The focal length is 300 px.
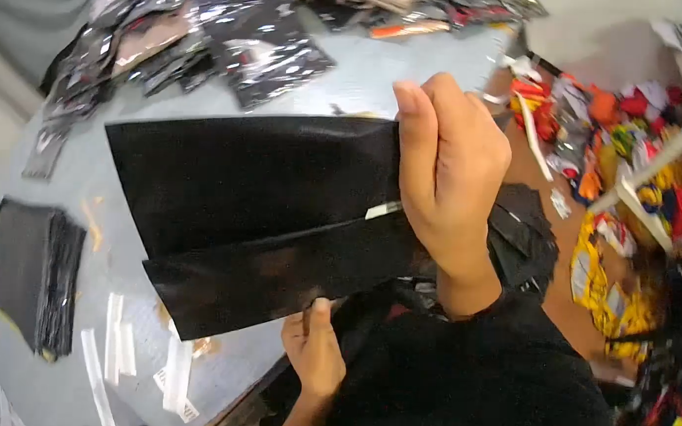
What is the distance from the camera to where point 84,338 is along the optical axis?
0.393 m

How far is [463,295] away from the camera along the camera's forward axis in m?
0.292

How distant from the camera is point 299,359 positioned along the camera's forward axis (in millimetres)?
264

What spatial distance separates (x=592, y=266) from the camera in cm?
95.2

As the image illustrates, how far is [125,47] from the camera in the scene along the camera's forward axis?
1.552 feet

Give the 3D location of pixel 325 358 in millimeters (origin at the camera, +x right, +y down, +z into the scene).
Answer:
(-12, 135, 260)

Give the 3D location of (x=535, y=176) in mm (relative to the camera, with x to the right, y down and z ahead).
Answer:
(864, -143, 1136)

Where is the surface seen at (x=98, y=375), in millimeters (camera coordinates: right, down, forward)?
(-438, 318, 367)

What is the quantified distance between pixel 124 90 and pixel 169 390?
665 millimetres

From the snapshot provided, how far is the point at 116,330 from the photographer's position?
1.315ft

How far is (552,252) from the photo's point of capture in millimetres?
904

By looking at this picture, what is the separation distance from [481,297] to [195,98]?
0.606 m

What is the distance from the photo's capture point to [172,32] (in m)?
0.464

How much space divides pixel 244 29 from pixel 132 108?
33.2 centimetres

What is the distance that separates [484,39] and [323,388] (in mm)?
717

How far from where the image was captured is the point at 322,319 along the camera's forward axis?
0.251 meters
